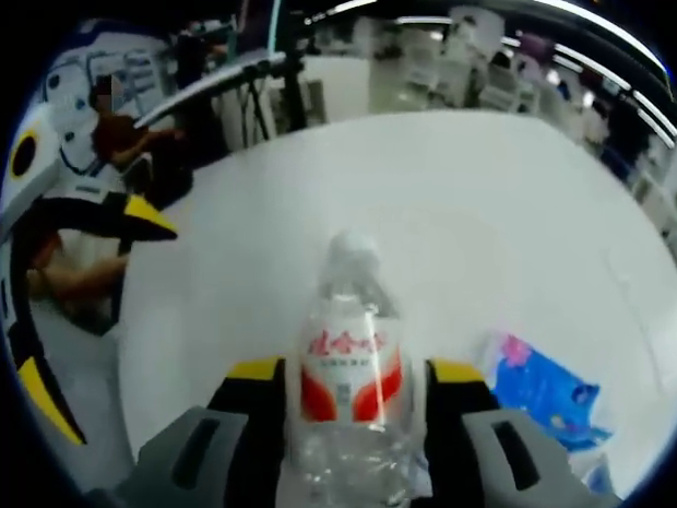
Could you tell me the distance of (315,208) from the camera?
23.1 centimetres

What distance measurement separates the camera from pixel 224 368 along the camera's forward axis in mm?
139

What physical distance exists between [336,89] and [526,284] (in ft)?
5.93

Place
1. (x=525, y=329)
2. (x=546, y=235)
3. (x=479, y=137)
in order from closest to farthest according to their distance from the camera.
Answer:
(x=525, y=329), (x=546, y=235), (x=479, y=137)

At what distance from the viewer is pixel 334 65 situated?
1.32m

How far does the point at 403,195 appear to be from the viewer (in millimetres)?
234

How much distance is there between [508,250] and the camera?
0.584 ft

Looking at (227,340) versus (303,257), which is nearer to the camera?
(227,340)

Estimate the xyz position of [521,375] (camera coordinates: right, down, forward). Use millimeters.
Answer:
(122, 82, 104)

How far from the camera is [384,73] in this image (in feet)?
8.95

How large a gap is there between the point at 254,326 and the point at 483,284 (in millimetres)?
182

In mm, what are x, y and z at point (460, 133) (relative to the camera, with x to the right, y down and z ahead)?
(217, -221, 339)

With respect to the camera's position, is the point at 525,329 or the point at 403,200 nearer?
the point at 525,329

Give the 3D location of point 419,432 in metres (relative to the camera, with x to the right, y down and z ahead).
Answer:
(0.048, 0.108, 0.104)

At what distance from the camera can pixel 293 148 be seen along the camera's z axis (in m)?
0.33

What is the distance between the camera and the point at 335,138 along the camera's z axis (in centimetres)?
33.5

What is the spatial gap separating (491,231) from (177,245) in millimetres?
340

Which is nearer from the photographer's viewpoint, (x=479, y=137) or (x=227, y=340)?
(x=227, y=340)

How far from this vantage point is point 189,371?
0.14 m

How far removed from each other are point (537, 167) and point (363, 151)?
31.5 centimetres

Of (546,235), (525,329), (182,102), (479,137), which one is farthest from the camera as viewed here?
(479,137)

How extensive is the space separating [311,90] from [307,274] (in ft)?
5.87

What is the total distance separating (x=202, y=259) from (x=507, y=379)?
0.27m
